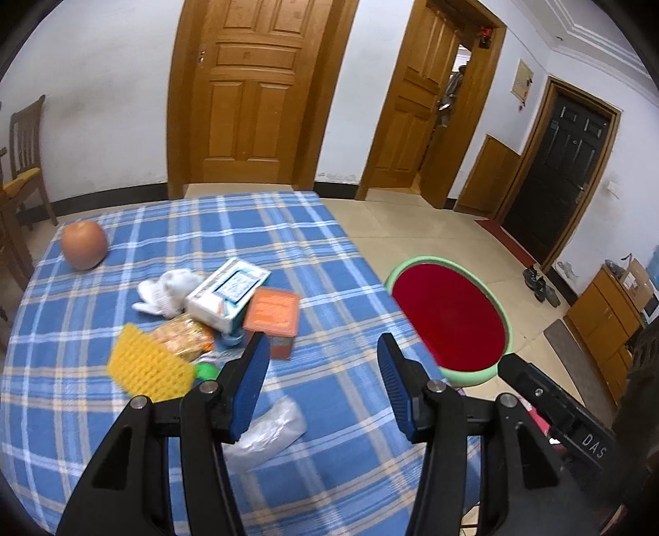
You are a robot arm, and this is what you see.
Camera-to-surface at [338, 350] range? (Unit: cm)
25.2 centimetres

Which is the closer of the two, the doors at pixel [251, 91] or the yellow dimpled sheet at pixel [150, 369]?
The yellow dimpled sheet

Give me the depth of the tabletop at pixel [288, 231]. (Unit: cm)
38.2 centimetres

In this image, which is closer: the white rag at pixel [167, 291] or the bucket at pixel [449, 318]?
The white rag

Between the orange box at pixel [274, 316] and the surface at [215, 392], which is nearer the lens?
The surface at [215, 392]

Which one is closer up, the surface at [342, 95] or the surface at [358, 146]?
The surface at [342, 95]

How far away from the viewer does the surface at [319, 215] sit? (Unit: cm)
43.7 centimetres

